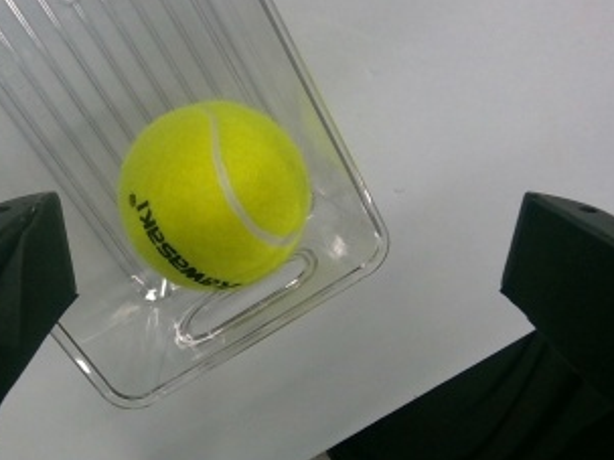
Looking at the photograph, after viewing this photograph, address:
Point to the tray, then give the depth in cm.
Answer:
(61,126), 16.8 cm

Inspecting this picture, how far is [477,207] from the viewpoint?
0.226m

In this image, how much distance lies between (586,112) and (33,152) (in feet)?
0.838

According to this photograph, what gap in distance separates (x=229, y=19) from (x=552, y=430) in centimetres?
34.3

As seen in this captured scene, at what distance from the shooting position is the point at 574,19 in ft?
0.698

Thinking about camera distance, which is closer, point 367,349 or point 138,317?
point 138,317

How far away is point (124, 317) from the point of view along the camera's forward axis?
0.194 metres

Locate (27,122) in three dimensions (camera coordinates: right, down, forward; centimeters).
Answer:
(-11.1, -4.3, 16.4)

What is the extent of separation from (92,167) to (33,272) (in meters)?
0.116

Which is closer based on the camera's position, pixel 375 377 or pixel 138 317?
pixel 138 317

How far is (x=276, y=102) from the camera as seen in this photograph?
18.7cm

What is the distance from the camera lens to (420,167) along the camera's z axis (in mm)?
213

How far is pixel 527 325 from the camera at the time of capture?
0.833 ft

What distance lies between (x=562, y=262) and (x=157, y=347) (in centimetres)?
17.5

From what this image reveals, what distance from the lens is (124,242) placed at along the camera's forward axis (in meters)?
0.186

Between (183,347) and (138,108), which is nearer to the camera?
(138,108)

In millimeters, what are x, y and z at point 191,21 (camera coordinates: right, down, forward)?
(-46, -83, 171)

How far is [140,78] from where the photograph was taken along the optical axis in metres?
0.171
